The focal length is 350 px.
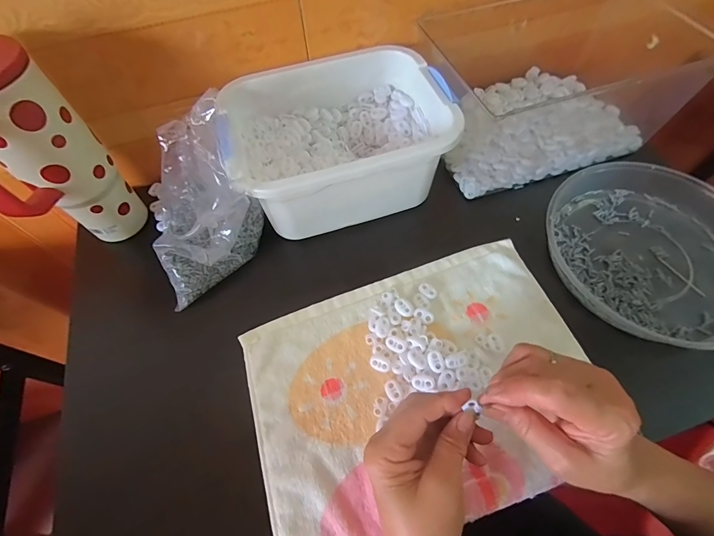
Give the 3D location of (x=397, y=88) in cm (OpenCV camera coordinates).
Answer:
(5.4, -23.8, 47.1)

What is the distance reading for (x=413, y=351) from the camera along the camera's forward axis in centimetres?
35.8

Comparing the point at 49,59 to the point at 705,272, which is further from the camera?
the point at 705,272

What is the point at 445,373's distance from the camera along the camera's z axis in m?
0.348

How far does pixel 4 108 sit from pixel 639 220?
67.6 cm

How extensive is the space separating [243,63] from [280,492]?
456 millimetres

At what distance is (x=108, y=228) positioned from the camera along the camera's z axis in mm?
436

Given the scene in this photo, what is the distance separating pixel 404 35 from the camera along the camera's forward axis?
44.9 centimetres

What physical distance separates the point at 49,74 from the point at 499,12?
53.5 cm

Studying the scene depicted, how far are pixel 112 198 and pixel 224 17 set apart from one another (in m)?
0.242

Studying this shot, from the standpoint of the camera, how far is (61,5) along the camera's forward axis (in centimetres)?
33.1

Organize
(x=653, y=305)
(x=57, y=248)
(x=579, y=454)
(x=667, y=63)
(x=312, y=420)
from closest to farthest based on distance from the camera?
(x=579, y=454) < (x=312, y=420) < (x=653, y=305) < (x=667, y=63) < (x=57, y=248)

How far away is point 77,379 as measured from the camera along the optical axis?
0.383 metres

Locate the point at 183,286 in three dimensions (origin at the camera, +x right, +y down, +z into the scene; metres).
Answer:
(-0.198, 0.021, 0.403)

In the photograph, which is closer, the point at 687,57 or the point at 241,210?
the point at 241,210

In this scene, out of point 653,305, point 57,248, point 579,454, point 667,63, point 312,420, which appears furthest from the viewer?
point 57,248

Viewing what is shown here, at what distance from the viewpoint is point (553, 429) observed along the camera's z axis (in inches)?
9.45

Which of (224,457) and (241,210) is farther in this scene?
(224,457)

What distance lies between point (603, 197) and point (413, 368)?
0.345 m

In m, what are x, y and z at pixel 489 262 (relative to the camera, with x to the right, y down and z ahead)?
(0.157, -0.007, 0.420)

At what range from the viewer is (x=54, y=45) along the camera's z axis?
0.355 meters

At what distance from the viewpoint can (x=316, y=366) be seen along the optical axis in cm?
36.8

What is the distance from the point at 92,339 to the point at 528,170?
57.3 cm
